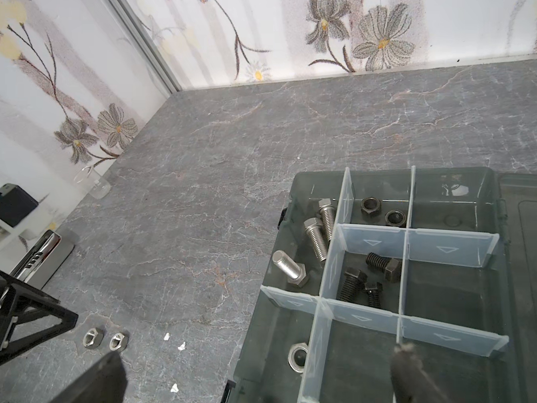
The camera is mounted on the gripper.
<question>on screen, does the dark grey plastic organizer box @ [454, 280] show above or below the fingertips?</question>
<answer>above</answer>
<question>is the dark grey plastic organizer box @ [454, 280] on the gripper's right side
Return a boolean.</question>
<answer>true</answer>
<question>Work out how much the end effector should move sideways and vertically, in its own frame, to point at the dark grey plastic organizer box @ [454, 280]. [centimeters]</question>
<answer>18.5 cm to the right, 7.5 cm down</answer>
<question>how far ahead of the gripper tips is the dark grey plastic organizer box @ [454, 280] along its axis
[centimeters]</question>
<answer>~13.8 cm</answer>
